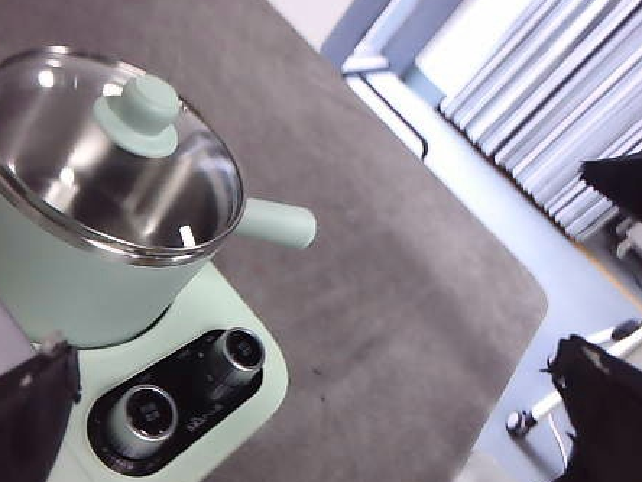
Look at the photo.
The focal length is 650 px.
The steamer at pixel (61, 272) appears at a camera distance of 0.331 meters.
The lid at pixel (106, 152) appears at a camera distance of 0.347 meters.
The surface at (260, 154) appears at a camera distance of 0.738 meters.
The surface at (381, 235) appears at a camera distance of 0.777 meters.
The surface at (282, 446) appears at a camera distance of 0.493 meters.
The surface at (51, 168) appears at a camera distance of 0.325 meters.
